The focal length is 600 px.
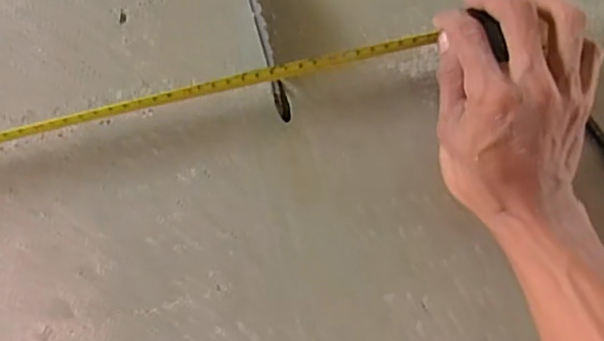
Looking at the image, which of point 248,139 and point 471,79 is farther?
point 248,139

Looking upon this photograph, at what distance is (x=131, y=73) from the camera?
0.404 meters

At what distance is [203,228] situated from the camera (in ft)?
1.277

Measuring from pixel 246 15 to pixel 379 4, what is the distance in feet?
0.314

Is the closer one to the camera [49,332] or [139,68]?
[49,332]

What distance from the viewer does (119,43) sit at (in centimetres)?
40.5

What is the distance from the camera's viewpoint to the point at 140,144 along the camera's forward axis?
0.394m

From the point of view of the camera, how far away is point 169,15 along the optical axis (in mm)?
412

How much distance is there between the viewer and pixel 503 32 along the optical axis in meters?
0.371

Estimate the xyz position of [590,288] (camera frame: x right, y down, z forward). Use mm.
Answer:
(151, 62, 333)

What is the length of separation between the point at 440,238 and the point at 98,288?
0.741ft

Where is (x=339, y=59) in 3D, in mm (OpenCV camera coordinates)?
(25, -75, 405)

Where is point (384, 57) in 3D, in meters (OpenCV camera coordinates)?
(0.058, -0.080, 0.424)

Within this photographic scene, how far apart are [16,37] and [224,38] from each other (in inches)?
5.73

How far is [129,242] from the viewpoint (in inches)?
15.02

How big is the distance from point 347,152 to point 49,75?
0.695 feet

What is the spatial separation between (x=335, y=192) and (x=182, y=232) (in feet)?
0.343

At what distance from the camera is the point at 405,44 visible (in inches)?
16.21

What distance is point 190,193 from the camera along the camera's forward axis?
0.391 m

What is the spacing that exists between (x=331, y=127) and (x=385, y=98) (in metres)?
0.044
